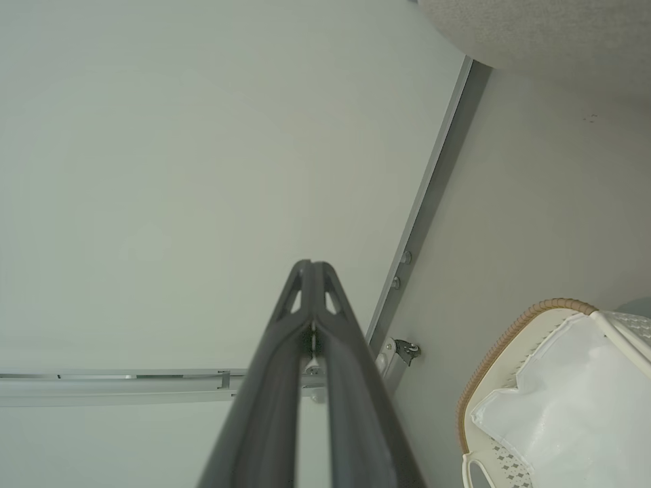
[request] Is it pixel <533, 430> or pixel <199, 209> that's closer to the camera?
[reply] Pixel <533, 430>
[request] Estimate the distance between the camera and pixel <636, 471>. (Unit: centimetres)
[reply] 35.8 centimeters
[request] Is distance camera to pixel <485, 32> smaller than 10 centimeters? Return a boolean.
[reply] False
[request] how far away is pixel <481, 83> from the camera in this shot
(Unit: centimetres)
[reply] 72.2 centimeters
[request] 100 centimeters — is pixel <292, 215> closer than that to the camera? Return a boolean.
[reply] True
[request] depth of pixel <114, 463>
(Unit: centimetres)
[reply] 67.5 centimeters
[request] How far apart are pixel <485, 32> and pixel <636, 471> in real space, point to point (centimetres)?
[reply] 47.4 centimeters
